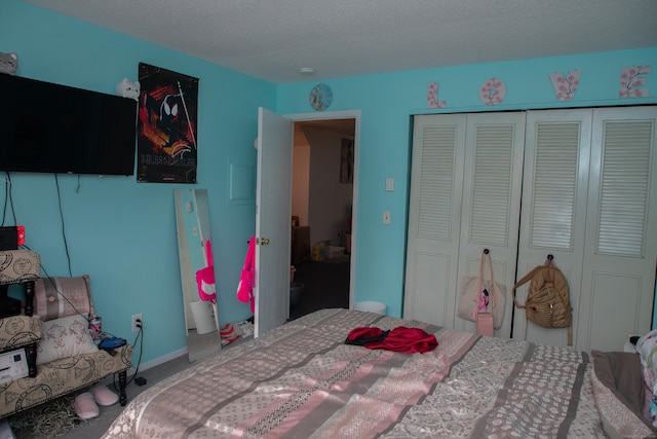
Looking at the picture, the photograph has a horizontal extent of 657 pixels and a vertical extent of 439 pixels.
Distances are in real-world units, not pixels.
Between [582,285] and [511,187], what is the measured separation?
851mm

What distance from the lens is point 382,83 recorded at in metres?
3.82

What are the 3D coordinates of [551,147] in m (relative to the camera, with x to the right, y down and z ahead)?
(1.63, -0.52, 3.24)

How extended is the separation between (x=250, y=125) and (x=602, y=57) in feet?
9.21

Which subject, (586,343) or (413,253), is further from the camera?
(413,253)

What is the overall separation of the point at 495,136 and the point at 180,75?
2442mm

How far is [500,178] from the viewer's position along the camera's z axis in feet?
11.2

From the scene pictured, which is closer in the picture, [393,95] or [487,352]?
[487,352]

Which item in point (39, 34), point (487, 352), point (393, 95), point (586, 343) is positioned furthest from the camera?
point (393, 95)

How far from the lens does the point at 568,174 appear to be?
3191mm

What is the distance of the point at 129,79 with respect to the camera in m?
3.02

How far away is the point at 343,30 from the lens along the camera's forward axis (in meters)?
2.77

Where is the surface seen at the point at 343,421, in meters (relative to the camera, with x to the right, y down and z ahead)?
(0.05, 0.65, 1.44)

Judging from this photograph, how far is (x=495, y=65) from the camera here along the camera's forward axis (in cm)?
338

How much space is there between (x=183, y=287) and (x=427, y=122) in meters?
2.36

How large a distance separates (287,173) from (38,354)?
2.43m

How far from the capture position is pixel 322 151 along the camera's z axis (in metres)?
7.95

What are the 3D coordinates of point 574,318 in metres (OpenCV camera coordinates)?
(1.77, 0.71, 3.20)

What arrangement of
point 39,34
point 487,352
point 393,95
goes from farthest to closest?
1. point 393,95
2. point 39,34
3. point 487,352

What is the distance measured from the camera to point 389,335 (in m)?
2.20

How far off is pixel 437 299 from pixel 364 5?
2345 millimetres

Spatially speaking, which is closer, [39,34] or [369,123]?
[39,34]

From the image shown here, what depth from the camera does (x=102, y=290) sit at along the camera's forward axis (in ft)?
9.67
